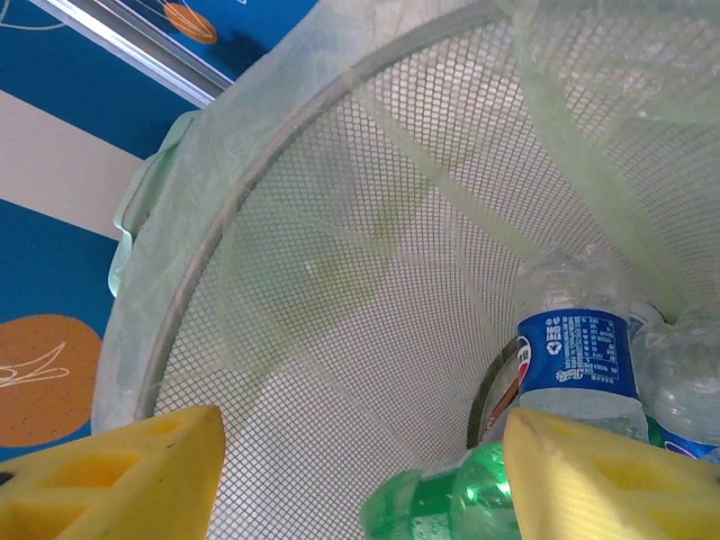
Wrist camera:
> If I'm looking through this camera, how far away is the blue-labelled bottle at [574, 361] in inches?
8.4 in.
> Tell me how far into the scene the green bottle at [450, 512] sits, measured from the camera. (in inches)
6.9 in.
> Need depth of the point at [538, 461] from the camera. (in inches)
3.1 in.
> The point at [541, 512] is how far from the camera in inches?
3.0 in.
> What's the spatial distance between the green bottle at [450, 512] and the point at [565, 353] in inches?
3.7 in.
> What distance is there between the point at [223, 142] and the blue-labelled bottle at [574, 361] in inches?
7.7 in.
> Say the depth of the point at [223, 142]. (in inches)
7.9 in.
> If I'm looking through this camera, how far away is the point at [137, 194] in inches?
18.3 in.
